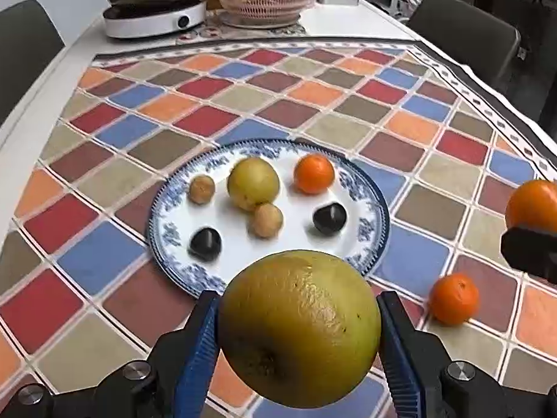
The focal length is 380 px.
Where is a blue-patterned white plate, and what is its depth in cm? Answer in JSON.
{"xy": [174, 217], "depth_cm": 33.5}
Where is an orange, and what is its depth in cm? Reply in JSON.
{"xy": [538, 204], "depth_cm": 13.2}
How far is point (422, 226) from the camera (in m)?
0.357
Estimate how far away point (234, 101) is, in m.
0.521
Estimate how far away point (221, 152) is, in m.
0.407
